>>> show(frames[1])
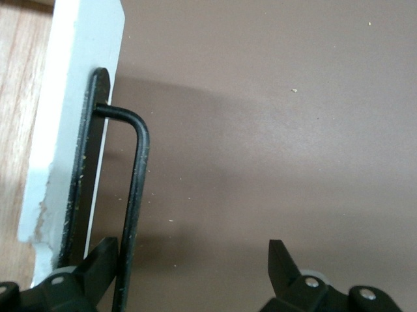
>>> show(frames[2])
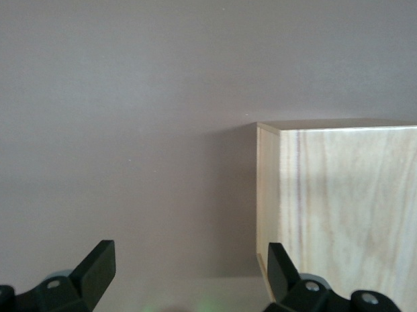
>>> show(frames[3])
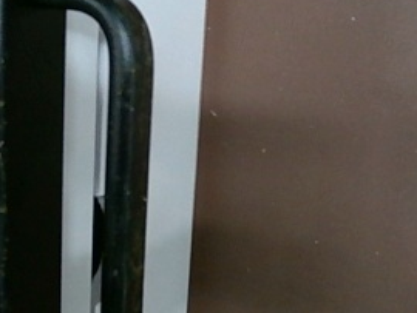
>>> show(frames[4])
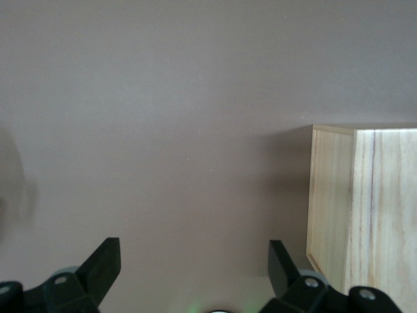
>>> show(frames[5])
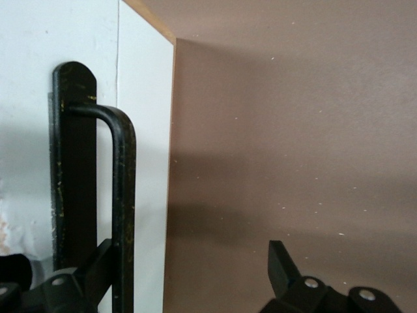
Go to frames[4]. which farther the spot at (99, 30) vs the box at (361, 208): The spot at (99, 30)
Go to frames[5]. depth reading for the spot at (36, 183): 11.9 cm
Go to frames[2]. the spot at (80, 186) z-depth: 64.3 cm
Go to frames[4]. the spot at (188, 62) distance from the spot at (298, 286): 58.2 cm
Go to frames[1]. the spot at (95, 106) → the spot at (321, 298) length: 14.5 cm
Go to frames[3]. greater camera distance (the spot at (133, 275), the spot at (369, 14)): The spot at (369, 14)
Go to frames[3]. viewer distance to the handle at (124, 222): 15.5 cm
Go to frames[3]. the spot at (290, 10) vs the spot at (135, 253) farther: The spot at (290, 10)
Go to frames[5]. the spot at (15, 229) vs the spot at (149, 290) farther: The spot at (149, 290)
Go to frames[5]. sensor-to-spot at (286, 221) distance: 26.7 cm
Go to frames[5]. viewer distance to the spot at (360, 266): 25.4 cm
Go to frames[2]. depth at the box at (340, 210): 42.8 cm
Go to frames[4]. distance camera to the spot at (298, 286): 10.4 cm
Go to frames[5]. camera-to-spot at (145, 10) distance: 20.1 cm
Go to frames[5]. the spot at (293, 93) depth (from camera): 25.2 cm
